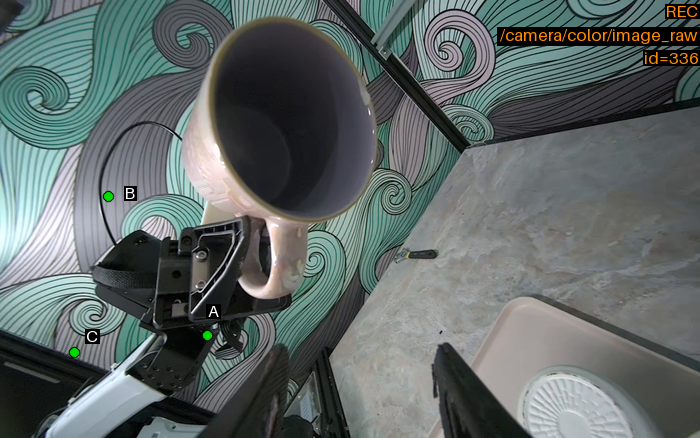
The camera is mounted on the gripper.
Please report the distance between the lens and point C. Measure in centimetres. 56.4 centimeters.
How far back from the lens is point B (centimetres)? 55.1 centimeters.
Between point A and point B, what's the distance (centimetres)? 50.8 centimeters.
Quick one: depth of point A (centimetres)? 27.6 centimeters.
